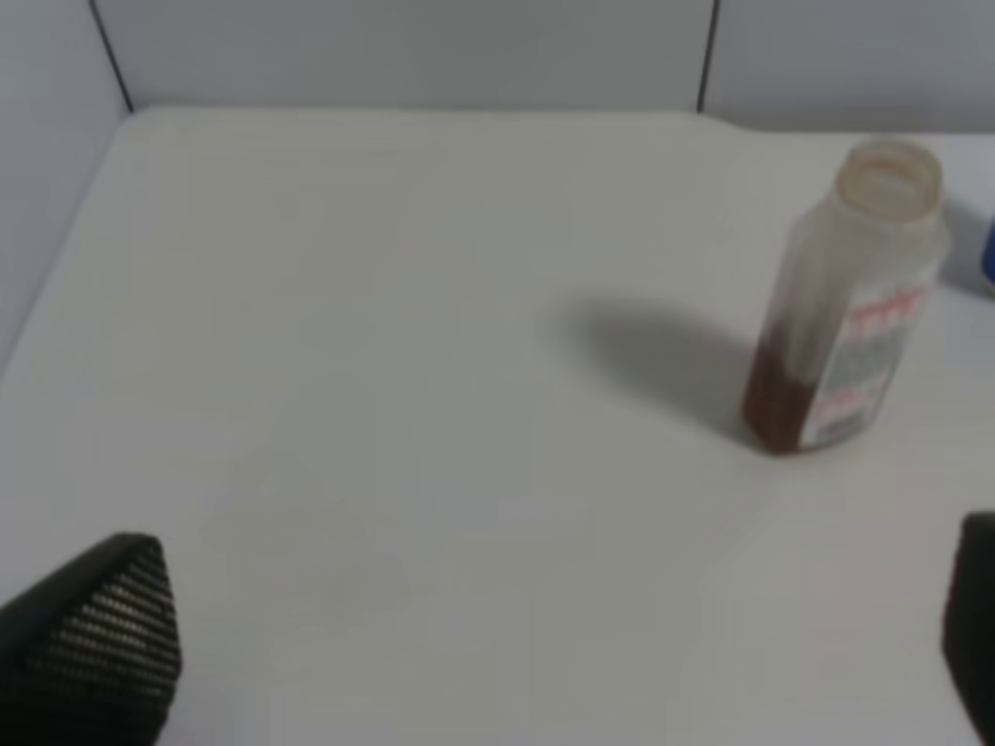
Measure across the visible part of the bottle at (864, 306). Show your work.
Physical size ≈ 5.7 cm
Edges: (779, 269), (912, 327)
Size in pixels = sqrt((912 - 779)^2 + (327 - 269)^2) = 145 px
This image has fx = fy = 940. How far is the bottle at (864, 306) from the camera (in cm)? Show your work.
Distance = focal length * physical size / size in pixels = 940 * 5.7 / 145 = 37.0 cm
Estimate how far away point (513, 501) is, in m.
0.425
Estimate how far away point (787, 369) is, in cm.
40.1
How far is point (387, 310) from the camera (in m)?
0.506
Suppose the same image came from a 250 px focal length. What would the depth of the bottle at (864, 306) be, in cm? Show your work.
Distance = focal length * physical size / size in pixels = 250 * 5.7 / 145 = 9.8 cm
